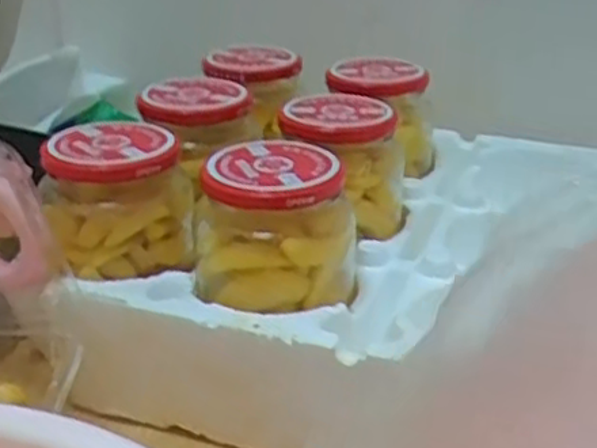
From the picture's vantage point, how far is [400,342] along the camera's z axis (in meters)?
0.376

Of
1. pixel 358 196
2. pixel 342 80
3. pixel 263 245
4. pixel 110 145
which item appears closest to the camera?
pixel 263 245

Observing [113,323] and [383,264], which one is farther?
[383,264]

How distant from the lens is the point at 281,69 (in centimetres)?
60.2

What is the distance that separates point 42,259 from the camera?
0.435 m

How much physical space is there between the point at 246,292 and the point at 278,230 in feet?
0.124

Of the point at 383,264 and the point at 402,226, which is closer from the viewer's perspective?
the point at 383,264

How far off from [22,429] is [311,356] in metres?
0.155

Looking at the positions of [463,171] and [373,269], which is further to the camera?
[463,171]

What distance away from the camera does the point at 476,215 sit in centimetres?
52.2

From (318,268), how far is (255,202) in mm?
49

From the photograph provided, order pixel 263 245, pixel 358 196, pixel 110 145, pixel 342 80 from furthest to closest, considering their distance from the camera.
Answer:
pixel 342 80
pixel 358 196
pixel 110 145
pixel 263 245

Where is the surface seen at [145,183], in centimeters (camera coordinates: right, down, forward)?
(-7.8, -2.1, 42.9)

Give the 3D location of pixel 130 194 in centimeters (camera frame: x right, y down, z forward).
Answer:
(-8.6, -1.5, 42.9)

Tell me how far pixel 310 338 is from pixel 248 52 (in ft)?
0.929

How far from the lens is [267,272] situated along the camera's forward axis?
40.4 centimetres

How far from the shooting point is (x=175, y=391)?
42.6 centimetres

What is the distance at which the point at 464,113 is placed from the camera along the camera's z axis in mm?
664

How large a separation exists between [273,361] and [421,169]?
0.851 ft

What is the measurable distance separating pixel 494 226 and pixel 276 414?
18.6 cm

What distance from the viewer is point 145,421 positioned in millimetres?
440

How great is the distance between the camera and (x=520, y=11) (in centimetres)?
45.4

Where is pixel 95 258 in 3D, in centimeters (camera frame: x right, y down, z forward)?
(-10.6, 1.8, 43.6)
